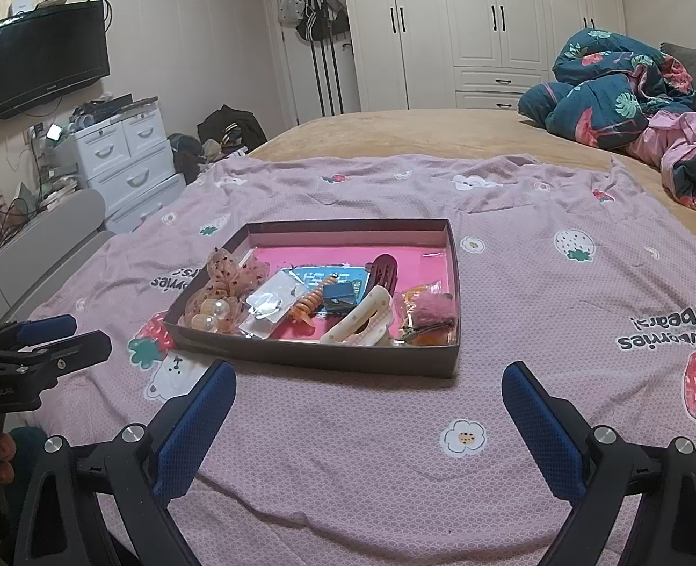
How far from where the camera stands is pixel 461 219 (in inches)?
18.45

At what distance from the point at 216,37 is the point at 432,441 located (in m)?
2.98

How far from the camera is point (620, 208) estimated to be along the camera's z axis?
42.8 cm

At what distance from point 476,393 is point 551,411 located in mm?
186

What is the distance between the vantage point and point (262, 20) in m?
2.49

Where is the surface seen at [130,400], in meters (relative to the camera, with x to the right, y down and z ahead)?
(-0.229, 0.123, 0.274)

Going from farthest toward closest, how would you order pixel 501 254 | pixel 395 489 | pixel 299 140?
pixel 299 140, pixel 501 254, pixel 395 489

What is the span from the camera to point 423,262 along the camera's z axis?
40.9cm

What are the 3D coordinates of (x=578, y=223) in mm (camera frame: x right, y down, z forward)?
(347, -88, 405)

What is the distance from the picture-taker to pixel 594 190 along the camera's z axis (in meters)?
0.50

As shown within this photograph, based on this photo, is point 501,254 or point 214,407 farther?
point 501,254

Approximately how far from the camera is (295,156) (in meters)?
0.96

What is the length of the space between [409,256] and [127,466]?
0.40 metres

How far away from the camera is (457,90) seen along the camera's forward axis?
221.2 centimetres

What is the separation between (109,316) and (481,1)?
9.495 feet

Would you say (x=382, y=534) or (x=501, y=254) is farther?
(x=501, y=254)

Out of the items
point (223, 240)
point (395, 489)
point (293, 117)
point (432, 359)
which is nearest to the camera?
point (395, 489)

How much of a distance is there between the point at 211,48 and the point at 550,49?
2.71m

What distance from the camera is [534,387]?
8.6 cm

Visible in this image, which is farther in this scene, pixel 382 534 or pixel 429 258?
pixel 429 258

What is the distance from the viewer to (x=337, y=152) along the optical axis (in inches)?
37.21

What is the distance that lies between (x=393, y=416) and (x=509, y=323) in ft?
0.49

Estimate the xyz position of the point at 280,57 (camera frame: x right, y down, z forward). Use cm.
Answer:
(-74.9, -234.6, 282.8)
